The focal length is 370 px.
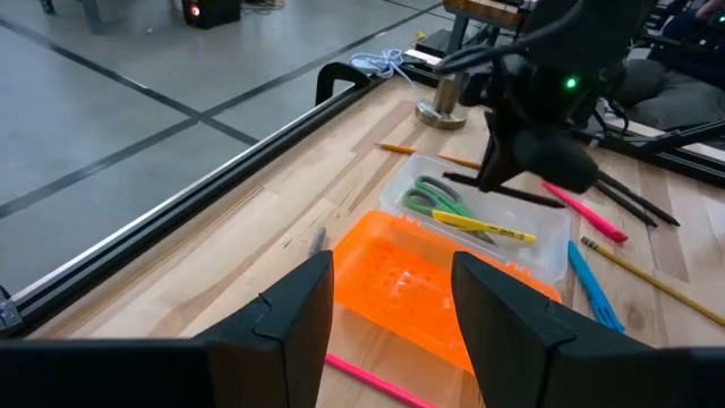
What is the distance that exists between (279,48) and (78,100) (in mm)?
1704

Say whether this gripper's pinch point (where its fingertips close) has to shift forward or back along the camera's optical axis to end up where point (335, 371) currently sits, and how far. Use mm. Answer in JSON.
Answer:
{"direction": "forward", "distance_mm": 200}

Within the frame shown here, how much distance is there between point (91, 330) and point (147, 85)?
2742 mm

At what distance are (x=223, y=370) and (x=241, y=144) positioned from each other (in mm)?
2255

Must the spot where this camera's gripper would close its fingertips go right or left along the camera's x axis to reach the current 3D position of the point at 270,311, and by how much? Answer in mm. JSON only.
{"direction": "left", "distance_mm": 28}

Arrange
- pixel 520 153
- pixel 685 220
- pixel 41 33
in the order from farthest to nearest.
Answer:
pixel 41 33 → pixel 685 220 → pixel 520 153

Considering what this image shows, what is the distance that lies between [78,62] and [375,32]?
2.777m

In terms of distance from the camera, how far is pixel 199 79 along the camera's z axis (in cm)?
270.6

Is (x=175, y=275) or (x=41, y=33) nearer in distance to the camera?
(x=175, y=275)

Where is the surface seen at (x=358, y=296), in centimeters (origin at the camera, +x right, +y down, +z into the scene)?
(-0.7, 8.7, 36.0)

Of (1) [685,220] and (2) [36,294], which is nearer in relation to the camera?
(2) [36,294]

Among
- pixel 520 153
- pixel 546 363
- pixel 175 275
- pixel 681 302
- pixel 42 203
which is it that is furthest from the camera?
pixel 42 203

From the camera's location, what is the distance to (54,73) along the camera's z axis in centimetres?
246.9

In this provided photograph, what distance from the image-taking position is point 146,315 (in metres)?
0.320

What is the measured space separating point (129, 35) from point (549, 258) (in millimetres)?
3799

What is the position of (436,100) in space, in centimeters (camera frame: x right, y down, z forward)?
(12.9, -19.3, 66.2)

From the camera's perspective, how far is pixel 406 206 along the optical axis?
1.536 ft

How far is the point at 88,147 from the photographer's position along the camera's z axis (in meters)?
1.936

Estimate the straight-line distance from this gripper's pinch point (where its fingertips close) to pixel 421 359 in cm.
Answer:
25.1

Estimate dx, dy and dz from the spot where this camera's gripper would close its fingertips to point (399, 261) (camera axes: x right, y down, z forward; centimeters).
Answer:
(2.8, 4.1, 29.6)

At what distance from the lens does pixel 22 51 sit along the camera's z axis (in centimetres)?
261.8

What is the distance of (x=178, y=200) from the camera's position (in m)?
0.412

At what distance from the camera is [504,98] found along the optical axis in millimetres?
318

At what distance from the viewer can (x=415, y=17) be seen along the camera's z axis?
4661 millimetres

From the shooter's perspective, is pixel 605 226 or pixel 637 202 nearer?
pixel 605 226

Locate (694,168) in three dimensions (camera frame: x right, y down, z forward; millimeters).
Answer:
(586, -69, 644)

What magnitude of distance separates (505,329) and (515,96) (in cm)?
28.9
